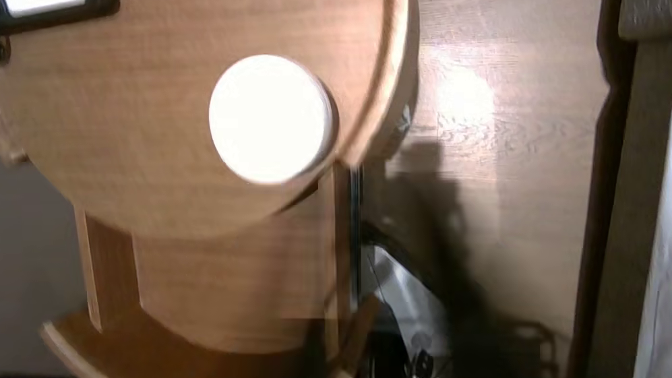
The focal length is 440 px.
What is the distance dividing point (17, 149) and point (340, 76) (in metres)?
0.318

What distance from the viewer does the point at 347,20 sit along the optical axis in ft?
0.986

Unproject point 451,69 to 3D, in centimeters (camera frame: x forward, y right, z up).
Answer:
(81.5, 21.5, 22.3)

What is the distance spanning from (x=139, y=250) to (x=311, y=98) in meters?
0.342

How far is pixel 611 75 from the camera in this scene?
0.742 m

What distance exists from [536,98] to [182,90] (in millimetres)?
655

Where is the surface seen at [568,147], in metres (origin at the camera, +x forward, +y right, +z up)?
(0.775, 0.412, 0.073)

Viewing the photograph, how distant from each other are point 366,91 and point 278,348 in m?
0.314

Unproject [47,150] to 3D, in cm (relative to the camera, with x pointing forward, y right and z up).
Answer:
(38.7, -26.4, 3.5)

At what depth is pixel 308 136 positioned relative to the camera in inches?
11.21

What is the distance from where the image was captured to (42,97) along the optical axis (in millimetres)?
378

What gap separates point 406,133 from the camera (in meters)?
0.853

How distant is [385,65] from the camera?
0.995 feet

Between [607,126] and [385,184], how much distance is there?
0.403 meters

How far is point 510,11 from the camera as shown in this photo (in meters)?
0.772

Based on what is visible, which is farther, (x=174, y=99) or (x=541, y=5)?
(x=541, y=5)

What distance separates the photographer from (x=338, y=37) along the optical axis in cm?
30.4

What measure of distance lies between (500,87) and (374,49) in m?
0.571

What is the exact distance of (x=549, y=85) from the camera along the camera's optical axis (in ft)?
2.528
